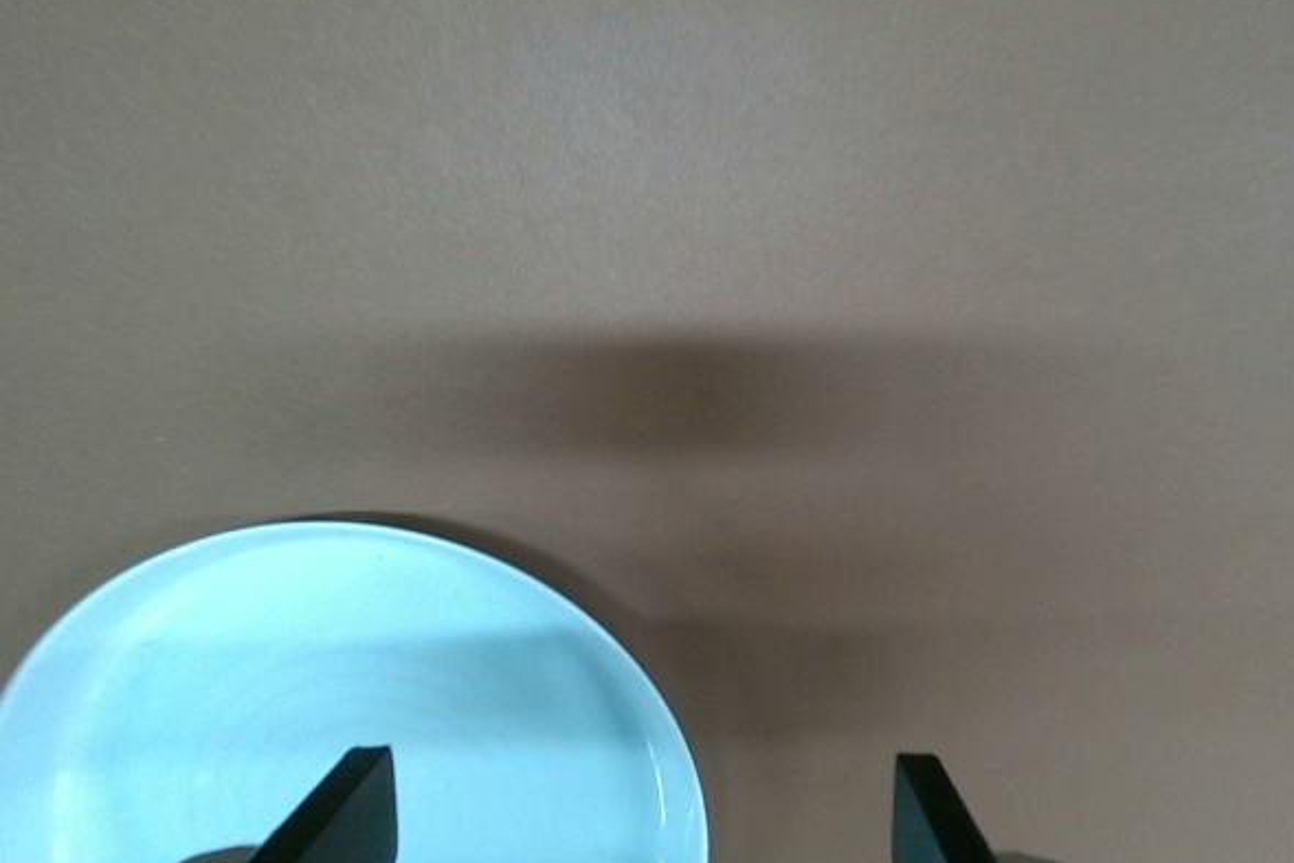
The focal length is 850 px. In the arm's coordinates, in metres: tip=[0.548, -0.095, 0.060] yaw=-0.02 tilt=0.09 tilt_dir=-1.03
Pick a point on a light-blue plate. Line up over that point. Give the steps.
Light-blue plate: pixel (198, 692)
Where the gripper would land: (653, 632)
Gap right in the image ~ -0.122 m
Gap up in the image ~ -0.011 m
Image right, in the arm's axes = (cos(yaw), sin(yaw)) = (cos(-0.02), sin(-0.02)) = (1.000, -0.020)
Image up, in the arm's axes = (-sin(yaw), cos(yaw)) = (0.020, 1.000)
Move = gap right * image right + gap up * image up = -0.122 * (1.000, -0.020) + (-0.011) * (0.020, 1.000) = (-0.122, -0.009) m
Goal = tip + move = (0.548, -0.095) + (-0.122, -0.009) = (0.426, -0.104) m
Length of the move = sqrt((-0.122)**2 + (-0.009)**2) = 0.122 m
Already lined up (within 0.02 m)? 0.122 >= 0.02, so no
